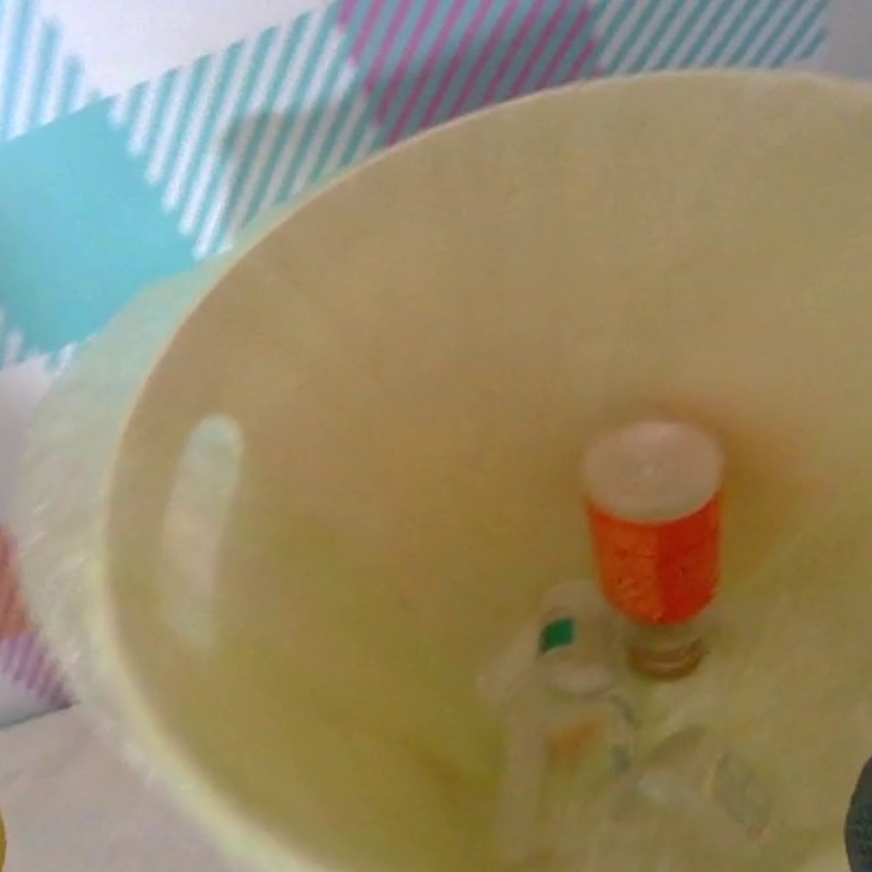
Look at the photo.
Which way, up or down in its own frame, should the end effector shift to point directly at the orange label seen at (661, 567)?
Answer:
The gripper should go down.
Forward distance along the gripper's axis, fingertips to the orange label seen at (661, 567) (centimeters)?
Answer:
23.7 centimeters or so.
